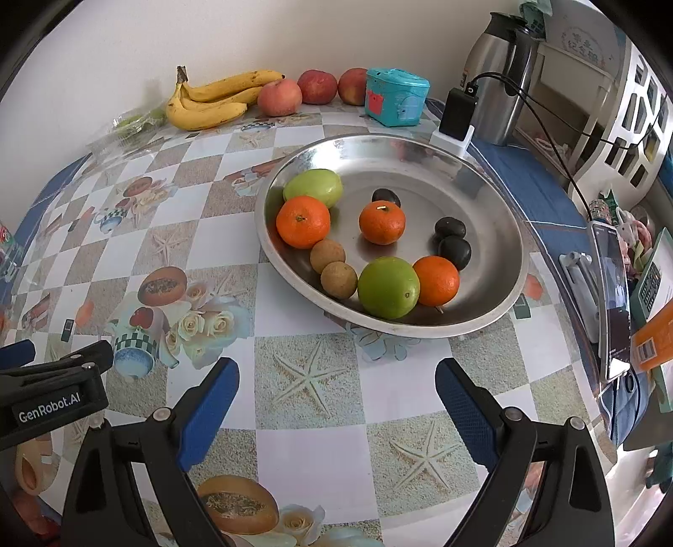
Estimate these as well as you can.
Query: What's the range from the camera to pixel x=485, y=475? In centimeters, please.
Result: 11.6 centimeters
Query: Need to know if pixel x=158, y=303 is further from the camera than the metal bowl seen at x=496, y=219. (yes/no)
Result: No
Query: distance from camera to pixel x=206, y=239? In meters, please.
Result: 0.212 meters
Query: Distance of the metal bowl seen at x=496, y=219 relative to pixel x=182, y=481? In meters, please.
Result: 0.284 meters
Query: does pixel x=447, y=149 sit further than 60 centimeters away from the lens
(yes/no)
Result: No
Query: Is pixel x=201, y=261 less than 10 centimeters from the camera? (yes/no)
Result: No
